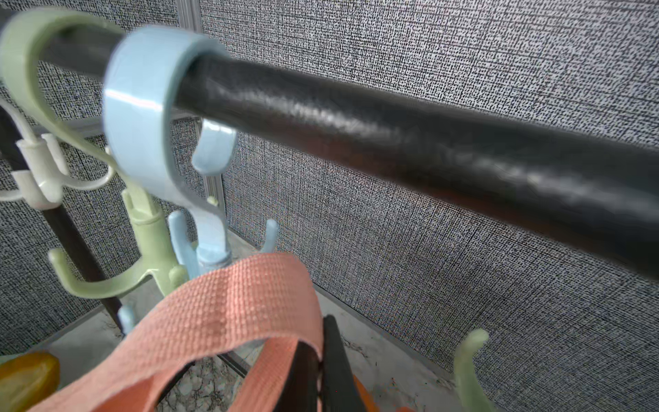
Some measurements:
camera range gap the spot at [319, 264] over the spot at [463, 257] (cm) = 23.6
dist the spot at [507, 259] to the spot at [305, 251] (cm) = 47.5
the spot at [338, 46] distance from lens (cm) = 40.8
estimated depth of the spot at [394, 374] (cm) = 53.4
